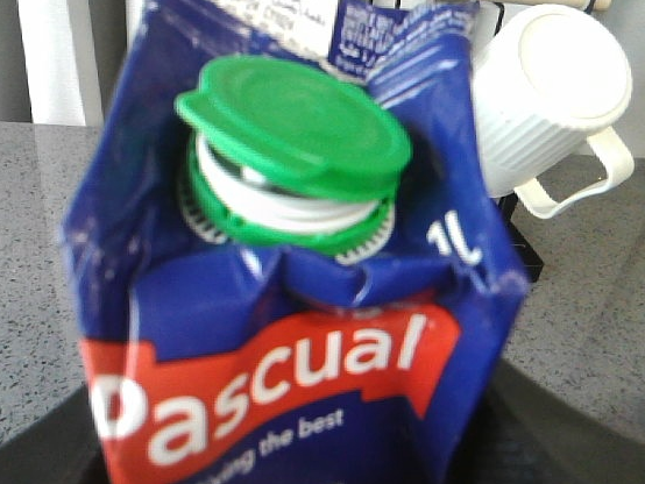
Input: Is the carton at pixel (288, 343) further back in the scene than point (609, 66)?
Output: nope
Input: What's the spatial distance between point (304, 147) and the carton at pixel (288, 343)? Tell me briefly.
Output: About 2.4 centimetres apart.
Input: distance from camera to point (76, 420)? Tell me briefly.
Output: 7.7 centimetres from the camera.
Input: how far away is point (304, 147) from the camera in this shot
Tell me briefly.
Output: 6.9 centimetres from the camera.
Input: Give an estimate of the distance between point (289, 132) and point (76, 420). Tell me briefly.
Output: Approximately 4.7 centimetres.
